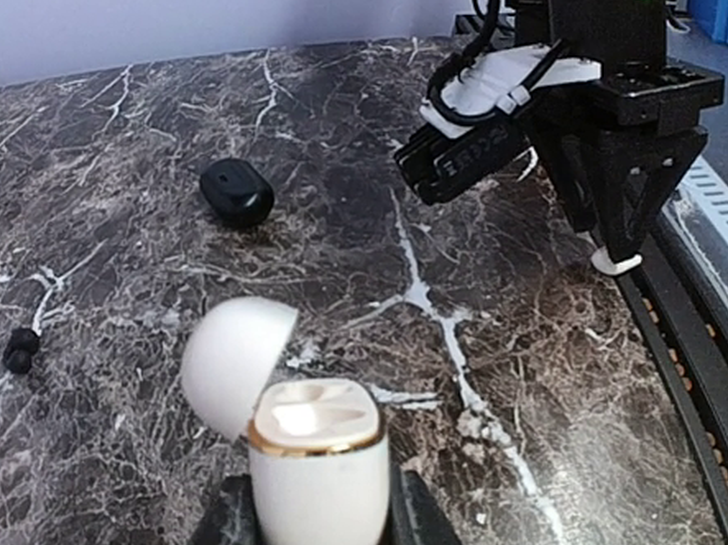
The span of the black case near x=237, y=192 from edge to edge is 3.8 centimetres.
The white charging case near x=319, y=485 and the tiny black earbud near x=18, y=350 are 25.9 centimetres apart.
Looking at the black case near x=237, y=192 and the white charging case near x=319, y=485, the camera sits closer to the white charging case.
